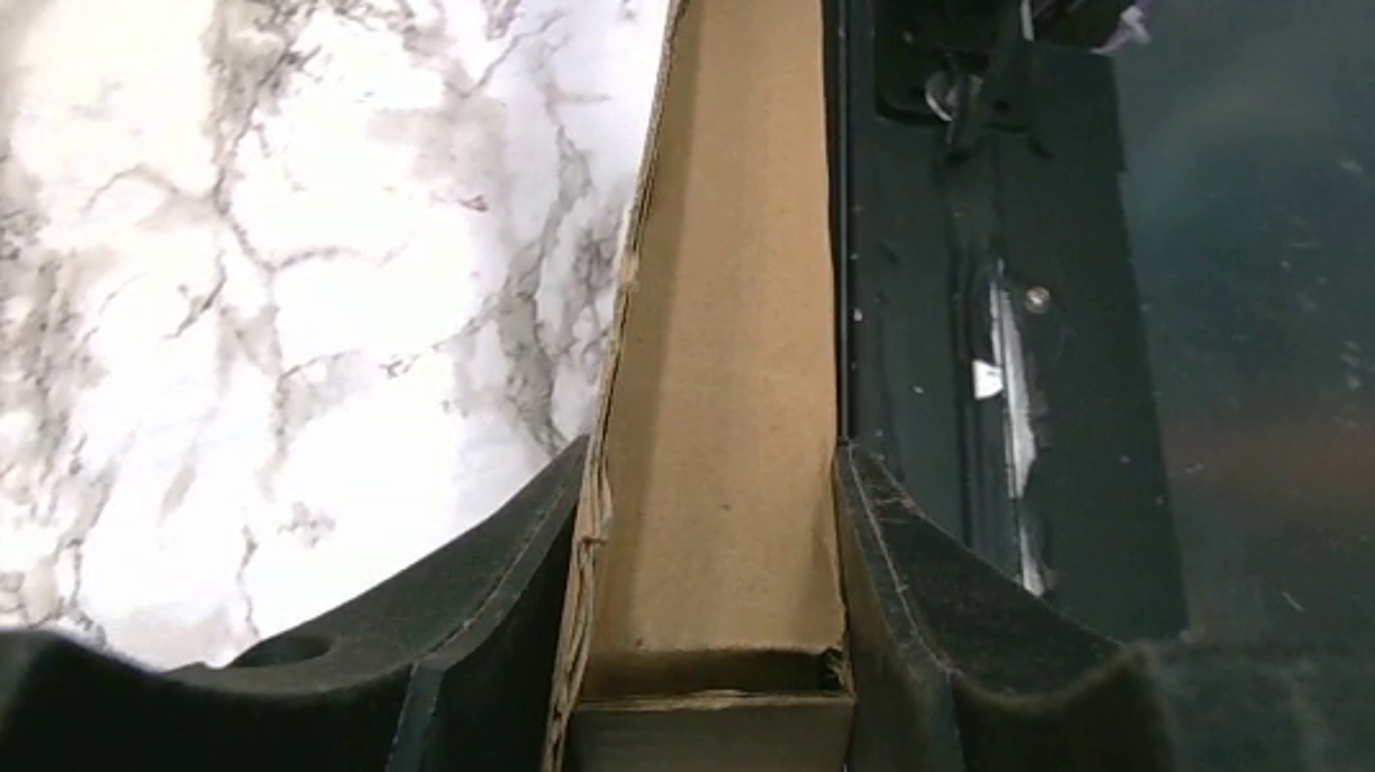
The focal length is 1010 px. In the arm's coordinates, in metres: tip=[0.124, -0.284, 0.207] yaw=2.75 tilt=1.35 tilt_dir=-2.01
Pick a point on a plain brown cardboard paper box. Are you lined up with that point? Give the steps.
Plain brown cardboard paper box: pixel (701, 668)
Going straight down, the gripper lands at: (720, 462)
Offset right in the image ≈ -0.005 m
Offset up in the image ≈ -0.035 m
Image right, in the arm's axes = (cos(yaw), sin(yaw)) = (cos(2.75), sin(2.75)) = (-0.924, 0.382)
Image up, in the arm's axes = (-sin(yaw), cos(yaw)) = (-0.382, -0.924)
Move = offset right × image right + offset up × image up = -0.005 × (-0.924, 0.382) + (-0.035) × (-0.382, -0.924) = (0.018, 0.030) m
New position = tip + move = (0.124, -0.284) + (0.018, 0.030) = (0.142, -0.254) m
Distance to move = √(0.018² + 0.030²) = 0.035 m
Lined up (within 0.02 m)? 0.035 ≥ 0.02, so no
